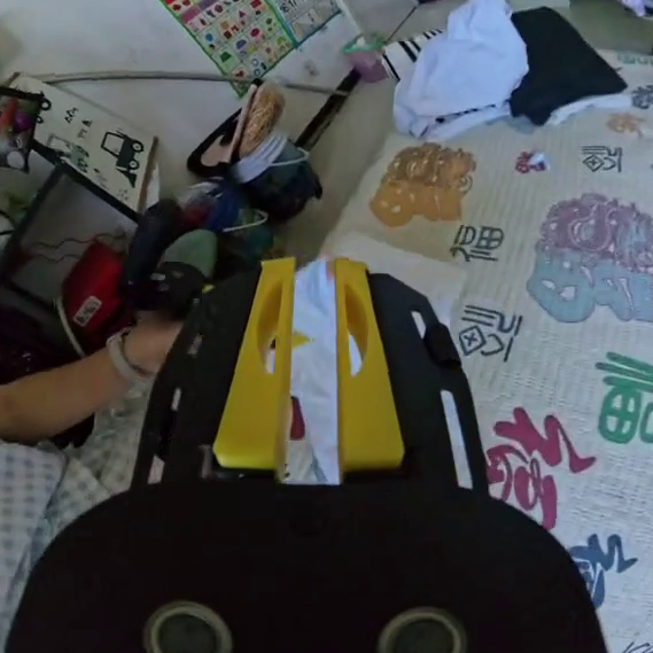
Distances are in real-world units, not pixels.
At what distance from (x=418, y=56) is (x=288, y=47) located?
4.332ft

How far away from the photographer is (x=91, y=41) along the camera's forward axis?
69.7 centimetres

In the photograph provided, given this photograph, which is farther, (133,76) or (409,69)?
(133,76)

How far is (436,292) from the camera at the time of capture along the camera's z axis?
0.415m

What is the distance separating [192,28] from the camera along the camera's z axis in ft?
3.043

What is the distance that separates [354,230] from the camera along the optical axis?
539 millimetres

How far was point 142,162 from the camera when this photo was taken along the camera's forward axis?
3.285ft

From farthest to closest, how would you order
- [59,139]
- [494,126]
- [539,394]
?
1. [59,139]
2. [494,126]
3. [539,394]

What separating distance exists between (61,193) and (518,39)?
1476 mm

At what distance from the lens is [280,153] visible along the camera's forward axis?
3.728 feet

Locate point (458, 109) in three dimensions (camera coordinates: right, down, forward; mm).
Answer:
(235, -363, 445)

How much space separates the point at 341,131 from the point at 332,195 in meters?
0.496

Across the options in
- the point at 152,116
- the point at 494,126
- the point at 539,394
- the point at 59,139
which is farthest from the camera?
the point at 152,116

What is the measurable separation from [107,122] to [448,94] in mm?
1211

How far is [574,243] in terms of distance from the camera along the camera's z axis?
33.2 cm

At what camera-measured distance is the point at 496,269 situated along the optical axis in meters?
0.381

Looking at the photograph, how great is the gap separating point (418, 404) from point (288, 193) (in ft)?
4.431

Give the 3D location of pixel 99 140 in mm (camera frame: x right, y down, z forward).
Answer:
(-838, -645, 860)

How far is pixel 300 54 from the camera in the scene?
133.5 centimetres

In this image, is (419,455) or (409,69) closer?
(419,455)

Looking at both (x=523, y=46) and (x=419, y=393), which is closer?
(x=419, y=393)

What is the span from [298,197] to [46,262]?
1.124m

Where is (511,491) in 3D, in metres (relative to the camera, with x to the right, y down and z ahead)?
(0.187, 0.175, 0.281)
